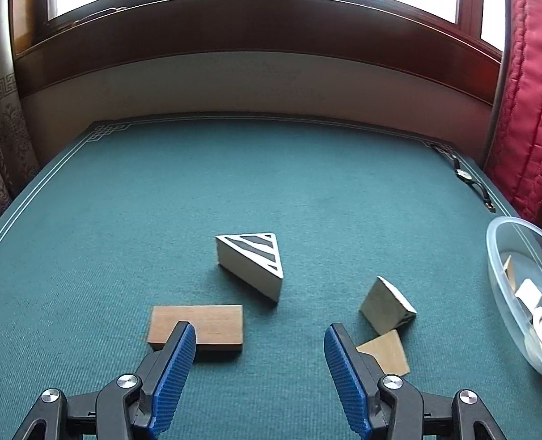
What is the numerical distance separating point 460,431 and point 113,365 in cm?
18.8

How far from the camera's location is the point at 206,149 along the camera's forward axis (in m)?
0.368

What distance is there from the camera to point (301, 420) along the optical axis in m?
0.128

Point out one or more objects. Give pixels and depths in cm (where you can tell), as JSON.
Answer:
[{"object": "flat brown wooden block", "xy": [196, 326]}, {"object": "smaller white wedge", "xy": [387, 306], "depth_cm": 15.9}, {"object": "red curtain", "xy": [535, 87]}, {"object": "small brown wedge", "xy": [387, 351], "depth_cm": 14.3}, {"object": "wristwatch", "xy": [466, 174], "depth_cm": 38.1}]

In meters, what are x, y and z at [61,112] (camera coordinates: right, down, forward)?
(-0.457, -0.260, 0.449)

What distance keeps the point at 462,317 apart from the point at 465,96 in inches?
20.01

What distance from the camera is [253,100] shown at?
481mm

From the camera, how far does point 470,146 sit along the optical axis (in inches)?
20.18

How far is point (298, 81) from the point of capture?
1.505ft

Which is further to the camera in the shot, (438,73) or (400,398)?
(438,73)

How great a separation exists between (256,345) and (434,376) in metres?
0.131

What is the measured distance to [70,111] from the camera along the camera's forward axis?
0.452 meters

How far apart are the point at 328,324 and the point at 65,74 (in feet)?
2.126

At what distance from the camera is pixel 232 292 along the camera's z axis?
0.196 meters

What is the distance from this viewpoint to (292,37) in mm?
405

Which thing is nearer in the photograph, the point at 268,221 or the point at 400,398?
the point at 400,398

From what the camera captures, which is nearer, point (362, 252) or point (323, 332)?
point (323, 332)

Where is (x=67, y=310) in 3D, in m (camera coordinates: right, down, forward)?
(-0.162, 0.066, 0.167)
